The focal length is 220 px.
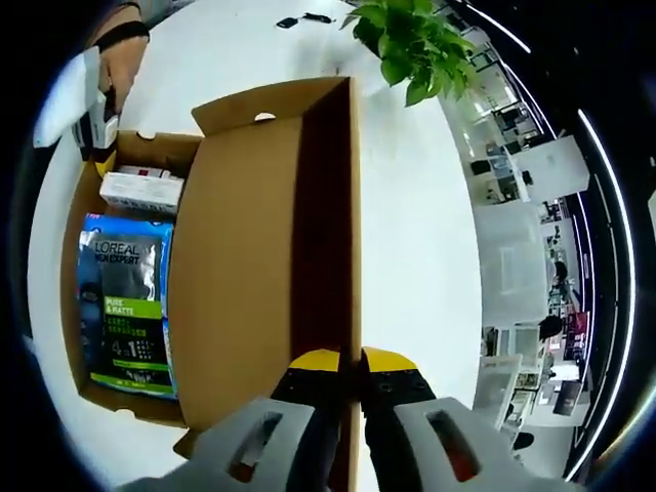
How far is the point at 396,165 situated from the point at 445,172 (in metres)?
0.256

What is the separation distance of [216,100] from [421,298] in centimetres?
47.6

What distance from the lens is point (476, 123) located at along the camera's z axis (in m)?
3.375

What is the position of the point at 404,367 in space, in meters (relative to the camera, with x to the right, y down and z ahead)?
(0.026, 0.049, 0.079)

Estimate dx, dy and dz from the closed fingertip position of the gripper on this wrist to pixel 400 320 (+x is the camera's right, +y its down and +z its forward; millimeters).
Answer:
(98, 80, 264)

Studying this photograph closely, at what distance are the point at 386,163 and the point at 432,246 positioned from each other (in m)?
0.220

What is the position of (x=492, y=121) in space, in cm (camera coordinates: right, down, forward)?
(350.4, -303.1, 349.5)

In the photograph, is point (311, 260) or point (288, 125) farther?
point (288, 125)

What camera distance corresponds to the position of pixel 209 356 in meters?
0.120

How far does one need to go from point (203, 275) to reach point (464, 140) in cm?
428.4

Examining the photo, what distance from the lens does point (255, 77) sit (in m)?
0.301

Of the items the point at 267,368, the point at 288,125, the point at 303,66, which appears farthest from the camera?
the point at 303,66

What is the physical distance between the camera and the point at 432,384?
424 mm

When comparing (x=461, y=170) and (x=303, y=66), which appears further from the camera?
(x=461, y=170)

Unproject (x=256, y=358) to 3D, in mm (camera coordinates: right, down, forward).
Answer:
(-56, 70, 120)

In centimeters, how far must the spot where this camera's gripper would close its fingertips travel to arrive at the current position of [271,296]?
6.2

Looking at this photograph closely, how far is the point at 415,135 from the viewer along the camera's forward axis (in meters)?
0.554

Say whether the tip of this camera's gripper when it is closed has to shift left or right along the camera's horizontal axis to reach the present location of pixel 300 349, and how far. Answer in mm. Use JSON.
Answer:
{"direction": "left", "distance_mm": 38}

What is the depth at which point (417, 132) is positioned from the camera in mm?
565

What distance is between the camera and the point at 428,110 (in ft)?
2.210

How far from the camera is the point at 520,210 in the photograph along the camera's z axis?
60.8cm

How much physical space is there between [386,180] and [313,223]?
342mm

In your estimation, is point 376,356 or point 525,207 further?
point 525,207

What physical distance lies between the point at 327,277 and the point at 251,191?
85mm

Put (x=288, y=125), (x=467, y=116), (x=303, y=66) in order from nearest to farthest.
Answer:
(x=288, y=125)
(x=303, y=66)
(x=467, y=116)

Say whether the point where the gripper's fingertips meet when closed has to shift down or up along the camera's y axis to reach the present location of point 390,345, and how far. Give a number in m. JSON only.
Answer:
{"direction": "down", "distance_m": 0.123}

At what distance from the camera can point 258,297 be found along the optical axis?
5.06 inches
